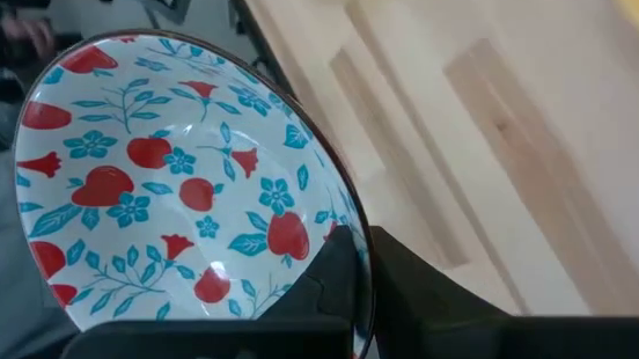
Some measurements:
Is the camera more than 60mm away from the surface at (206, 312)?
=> yes
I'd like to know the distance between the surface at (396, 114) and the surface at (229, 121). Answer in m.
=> Just about 0.209m.
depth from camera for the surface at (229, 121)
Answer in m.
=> The depth is 0.130m.
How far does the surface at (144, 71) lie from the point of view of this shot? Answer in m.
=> Maybe 0.119m.
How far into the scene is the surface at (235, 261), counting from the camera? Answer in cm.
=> 14.5cm.
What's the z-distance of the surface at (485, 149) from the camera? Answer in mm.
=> It's about 268mm away.
